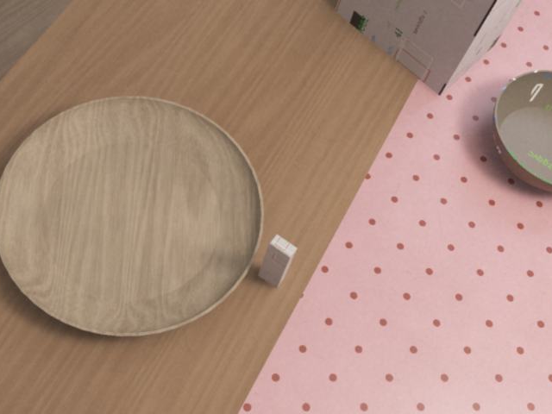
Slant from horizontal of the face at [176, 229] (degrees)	0
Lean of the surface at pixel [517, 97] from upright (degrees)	32
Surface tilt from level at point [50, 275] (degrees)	20
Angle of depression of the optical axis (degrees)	62
